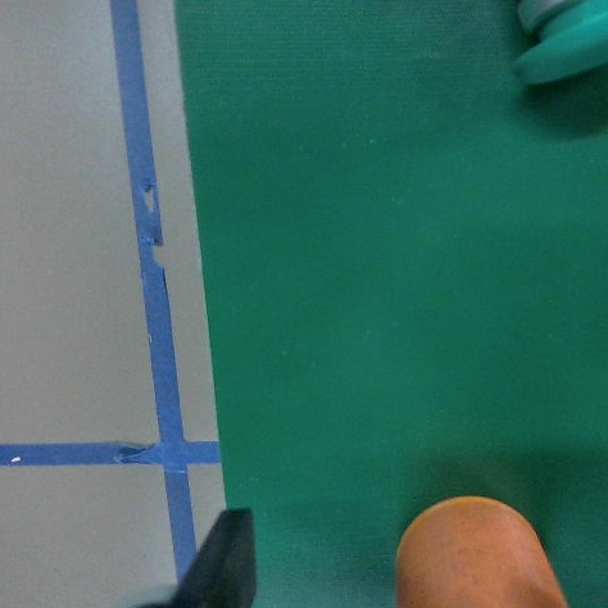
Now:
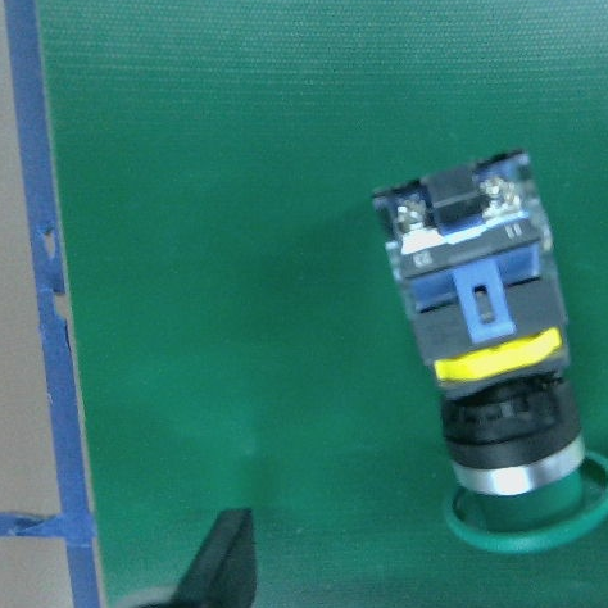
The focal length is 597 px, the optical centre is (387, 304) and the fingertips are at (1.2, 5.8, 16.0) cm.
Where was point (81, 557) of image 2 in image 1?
[177, 483]
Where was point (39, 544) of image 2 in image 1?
[140, 470]
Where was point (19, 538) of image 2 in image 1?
[124, 465]
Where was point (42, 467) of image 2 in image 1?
[144, 401]
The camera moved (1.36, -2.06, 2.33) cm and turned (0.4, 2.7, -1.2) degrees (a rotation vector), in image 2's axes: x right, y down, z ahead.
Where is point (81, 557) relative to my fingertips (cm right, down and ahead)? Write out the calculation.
In image 1: (177, 483)
Lens distortion: small
Without the rotation = (177, 483) rotated by (-0.4, -2.7, 1.2) degrees = (140, 486)
Shift in y = 486 - 557 = -71 px
Pixels from centre = 486 - 304 = 182 px
Depth = (focal length × move down - pixels from centre × move ahead) / shift = (597 × (-2.06) - 182 × 2.33) / (-71) = (-1229.82 - 424.06) / (-71) = -1653.88 / (-71) = 23.3 cm
Right of the camera = (x - centre x) × depth / focal length = (81 - 387) × 23.3 / 597 = -11.9 cm
Down from the camera = (y - centre y) × depth / focal length = (557 - 304) × 23.3 / 597 = 9.9 cm
Offset = (right, down, depth) - fingertips = (-11.9, 9.9, 23.3) - (1.2, 5.8, 16.0) = (-13.1, 4.1, 7.3) cm
Between the fingers? no
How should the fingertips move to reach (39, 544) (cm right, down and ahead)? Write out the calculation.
In image 1: (140, 470)
Lens distortion: small
Without the rotation = (140, 470) rotated by (-0.4, -2.7, 1.2) degrees = (102, 472)
Shift in y = 472 - 544 = -72 px
Pixels from centre = 472 - 304 = 168 px
Depth = (focal length × move down - pixels from centre × move ahead) / shift = (597 × (-2.06) - 168 × 2.33) / (-72) = (-1229.82 - 391.44) / (-72) = -1621.26 / (-72) = 22.5 cm
Right of the camera = (x - centre x) × depth / focal length = (39 - 387) × 22.5 / 597 = -13.1 cm
Down from the camera = (y - centre y) × depth / focal length = (544 - 304) × 22.5 / 597 = 9.0 cm
Offset = (right, down, depth) - fingertips = (-13.1, 9.0, 22.5) - (1.2, 5.8, 16.0) = (-14.3, 3.2, 6.5) cm
Between the fingers? no
